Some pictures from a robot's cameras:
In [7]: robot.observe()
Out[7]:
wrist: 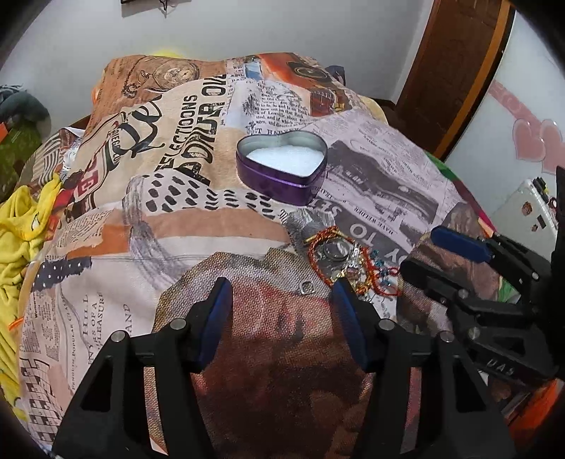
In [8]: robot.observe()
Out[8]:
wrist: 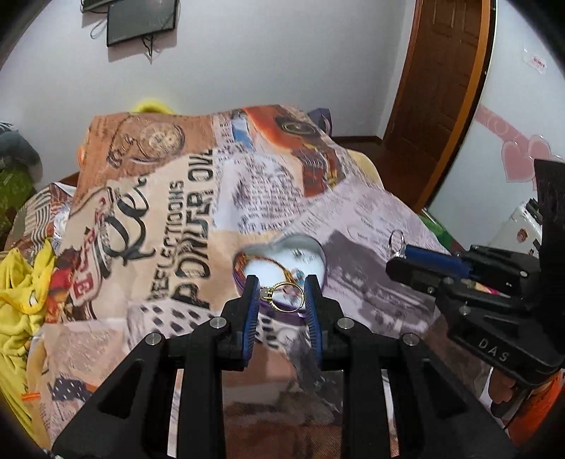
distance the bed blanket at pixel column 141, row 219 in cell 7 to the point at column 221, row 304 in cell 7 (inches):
3.7
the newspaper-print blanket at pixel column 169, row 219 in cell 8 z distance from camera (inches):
10.7
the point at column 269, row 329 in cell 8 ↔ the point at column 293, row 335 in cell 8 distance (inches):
0.9
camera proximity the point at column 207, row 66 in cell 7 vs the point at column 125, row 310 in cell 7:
point at column 125, row 310 in cell 7
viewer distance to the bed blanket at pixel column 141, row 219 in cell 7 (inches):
5.3
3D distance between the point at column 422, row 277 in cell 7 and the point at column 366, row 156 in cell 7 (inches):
8.1
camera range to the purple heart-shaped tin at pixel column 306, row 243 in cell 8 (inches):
9.7
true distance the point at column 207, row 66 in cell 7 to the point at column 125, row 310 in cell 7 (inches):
29.6
